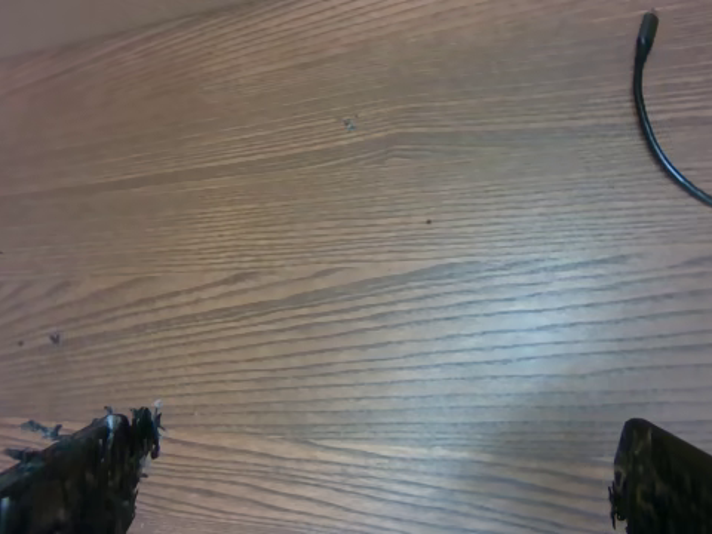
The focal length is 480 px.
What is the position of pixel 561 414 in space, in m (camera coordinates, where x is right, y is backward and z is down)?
(0.122, -0.279, 0.088)

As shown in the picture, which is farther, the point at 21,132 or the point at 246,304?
the point at 21,132

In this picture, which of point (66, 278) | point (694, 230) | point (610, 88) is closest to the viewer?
point (694, 230)

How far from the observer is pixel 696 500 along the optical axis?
70 mm

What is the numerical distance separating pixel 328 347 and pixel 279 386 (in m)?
0.046

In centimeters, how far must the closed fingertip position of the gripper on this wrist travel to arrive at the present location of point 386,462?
23.3

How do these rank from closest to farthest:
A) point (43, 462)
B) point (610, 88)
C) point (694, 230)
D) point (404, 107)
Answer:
point (43, 462) < point (694, 230) < point (610, 88) < point (404, 107)

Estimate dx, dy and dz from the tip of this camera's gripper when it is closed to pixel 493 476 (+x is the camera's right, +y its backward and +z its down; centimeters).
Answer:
(7.7, -19.0, 9.2)

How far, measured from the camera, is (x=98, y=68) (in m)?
0.497

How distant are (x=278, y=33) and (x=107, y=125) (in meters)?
0.189

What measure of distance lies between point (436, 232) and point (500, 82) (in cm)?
12.0

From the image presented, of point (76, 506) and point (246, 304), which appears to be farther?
point (246, 304)

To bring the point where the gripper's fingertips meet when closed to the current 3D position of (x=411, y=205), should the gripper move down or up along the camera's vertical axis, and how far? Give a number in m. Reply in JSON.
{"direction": "up", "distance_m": 0.079}

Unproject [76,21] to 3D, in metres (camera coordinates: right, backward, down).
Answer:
(-0.278, -0.492, -0.245)

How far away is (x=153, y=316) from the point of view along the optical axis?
0.400 meters

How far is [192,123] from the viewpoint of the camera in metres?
0.436

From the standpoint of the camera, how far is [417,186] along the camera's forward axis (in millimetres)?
345

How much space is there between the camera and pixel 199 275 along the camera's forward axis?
1.292ft

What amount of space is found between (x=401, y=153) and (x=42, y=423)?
370 millimetres

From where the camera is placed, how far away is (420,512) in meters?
0.295

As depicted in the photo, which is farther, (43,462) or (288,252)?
(288,252)

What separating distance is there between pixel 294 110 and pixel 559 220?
22.8cm

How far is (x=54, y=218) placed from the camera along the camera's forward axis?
1.534 ft

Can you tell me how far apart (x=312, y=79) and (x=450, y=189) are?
15.8 cm

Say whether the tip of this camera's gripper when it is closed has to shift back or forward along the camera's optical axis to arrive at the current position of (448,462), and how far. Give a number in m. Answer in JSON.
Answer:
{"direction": "forward", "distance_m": 0.201}

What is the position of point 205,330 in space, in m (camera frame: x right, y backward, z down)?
(-0.116, -0.380, 0.049)

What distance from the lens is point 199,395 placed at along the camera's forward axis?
14.51 inches
